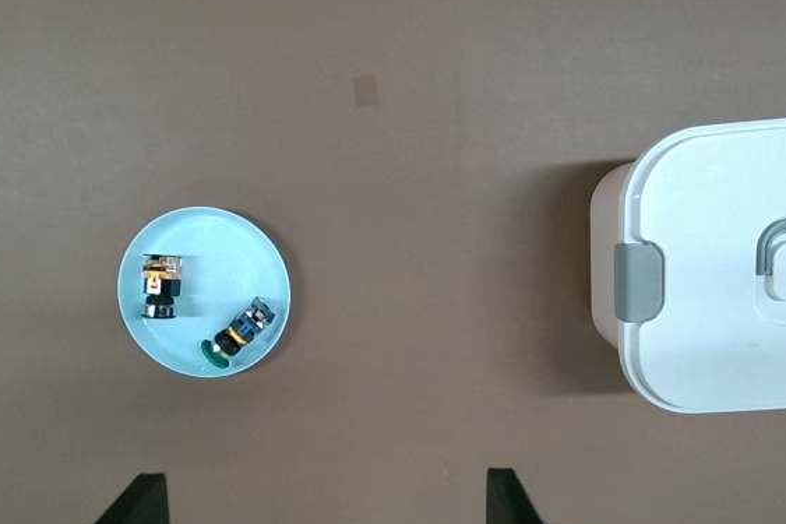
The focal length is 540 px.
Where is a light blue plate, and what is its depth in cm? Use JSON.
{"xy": [222, 256], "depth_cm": 58.3}
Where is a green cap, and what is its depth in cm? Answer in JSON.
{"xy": [240, 330], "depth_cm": 56.0}
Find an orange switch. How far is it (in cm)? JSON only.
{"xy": [162, 285], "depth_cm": 55.4}
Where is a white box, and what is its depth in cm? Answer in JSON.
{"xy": [715, 285], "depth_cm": 42.4}
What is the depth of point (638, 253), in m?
0.422
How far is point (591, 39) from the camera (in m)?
0.544
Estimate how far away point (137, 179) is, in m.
0.572
